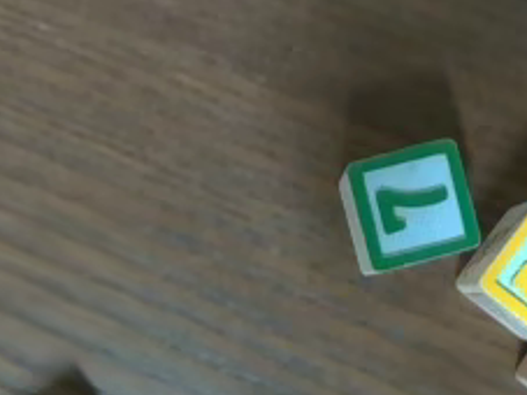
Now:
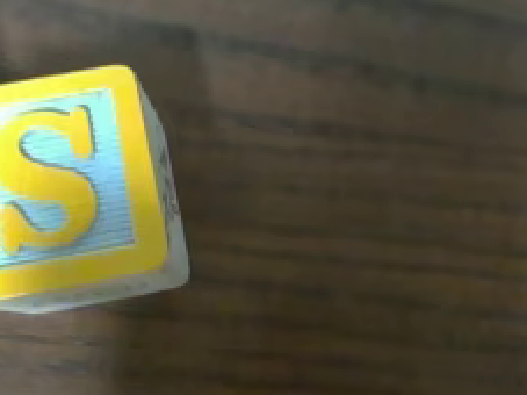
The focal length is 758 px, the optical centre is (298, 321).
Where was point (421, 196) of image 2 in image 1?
out of view
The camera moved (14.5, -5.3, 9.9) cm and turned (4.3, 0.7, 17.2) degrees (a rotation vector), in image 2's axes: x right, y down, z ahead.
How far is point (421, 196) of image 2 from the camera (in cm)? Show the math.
Same point in image 1: out of view, so can't triangulate
Depth by eye ≈ 13.7 cm
